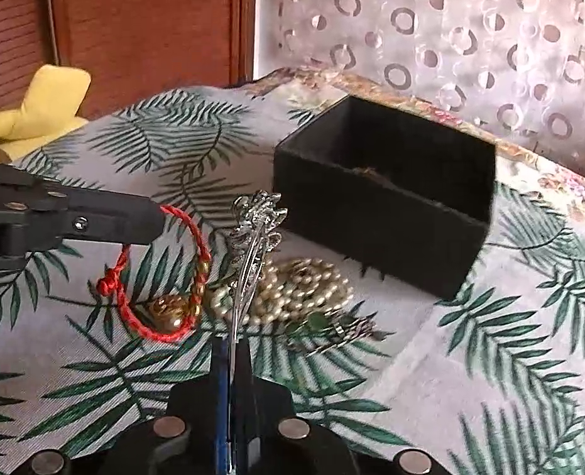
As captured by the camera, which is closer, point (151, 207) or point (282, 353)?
point (151, 207)

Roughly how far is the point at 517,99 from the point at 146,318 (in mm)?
2091

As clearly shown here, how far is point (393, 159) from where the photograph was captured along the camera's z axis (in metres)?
0.302

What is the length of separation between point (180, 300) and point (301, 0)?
7.349ft

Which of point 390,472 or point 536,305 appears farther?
point 536,305

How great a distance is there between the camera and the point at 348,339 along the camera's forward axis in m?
0.186

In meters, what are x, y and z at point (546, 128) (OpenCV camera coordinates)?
(1.355, -0.570, 1.651)

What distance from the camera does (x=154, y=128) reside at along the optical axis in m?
0.358

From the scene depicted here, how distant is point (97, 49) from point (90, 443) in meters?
0.957

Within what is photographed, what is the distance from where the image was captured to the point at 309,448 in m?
0.070

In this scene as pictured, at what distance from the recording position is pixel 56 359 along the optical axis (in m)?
0.155

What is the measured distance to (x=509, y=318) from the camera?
20.7 cm

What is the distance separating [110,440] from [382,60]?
217.1cm

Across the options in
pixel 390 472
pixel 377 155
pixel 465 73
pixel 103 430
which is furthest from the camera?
pixel 465 73

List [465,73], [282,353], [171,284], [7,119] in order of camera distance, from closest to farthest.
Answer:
[282,353], [171,284], [7,119], [465,73]

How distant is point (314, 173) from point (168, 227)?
0.100 meters

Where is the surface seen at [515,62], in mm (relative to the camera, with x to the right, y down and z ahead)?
(1159, -873, 1574)

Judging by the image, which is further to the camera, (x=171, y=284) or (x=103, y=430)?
(x=171, y=284)

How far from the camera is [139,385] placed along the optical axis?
15.4 cm

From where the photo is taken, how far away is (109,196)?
0.138m

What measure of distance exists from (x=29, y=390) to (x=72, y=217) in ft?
0.304

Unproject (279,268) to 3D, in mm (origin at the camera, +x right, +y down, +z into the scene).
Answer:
(-7, 17, 217)

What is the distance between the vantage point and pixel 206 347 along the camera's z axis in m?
0.174
